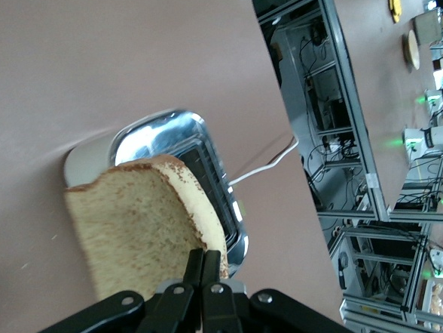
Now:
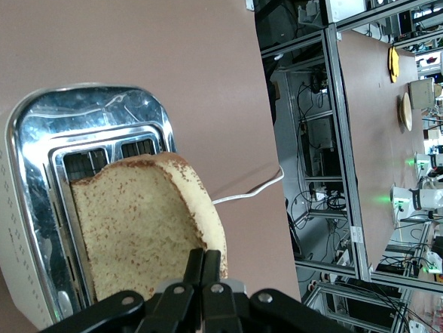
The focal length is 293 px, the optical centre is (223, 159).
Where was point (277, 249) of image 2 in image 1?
[301, 207]
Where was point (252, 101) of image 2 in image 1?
[261, 80]
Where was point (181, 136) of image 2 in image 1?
[206, 127]
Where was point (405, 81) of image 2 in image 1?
[409, 17]
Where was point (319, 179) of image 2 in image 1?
[331, 131]
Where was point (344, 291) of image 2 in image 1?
[367, 233]
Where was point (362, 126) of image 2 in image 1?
[367, 77]
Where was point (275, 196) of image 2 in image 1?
[293, 163]
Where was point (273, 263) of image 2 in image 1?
[299, 220]
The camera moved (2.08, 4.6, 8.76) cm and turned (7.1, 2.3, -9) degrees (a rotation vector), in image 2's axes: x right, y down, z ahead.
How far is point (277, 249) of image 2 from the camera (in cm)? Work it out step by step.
Match in image 1: (301, 207)
Lens distortion: small
With the camera's turn undone = (301, 207) rotated by (-7.1, -2.3, 9) degrees = (279, 256)
Shift in y = 256 - 249 = 7 px, too small to triangulate
Estimated depth: about 77.6 cm
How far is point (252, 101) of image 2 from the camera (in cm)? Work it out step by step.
Match in image 1: (261, 80)
Lens distortion: small
With the camera's turn undone = (261, 80) rotated by (-7.1, -2.3, 9) degrees = (257, 124)
Shift in y = 124 - 101 = 23 px
Pixels from centre = 124 - 159 = -35 px
Depth = (focal length * move down - pixels from centre * move ahead) / shift = (293 * 4.6 - (-35) * 8.76) / 23 = (1347.8 - (-306.6)) / 23 = 1654.4 / 23 = 71.9 cm
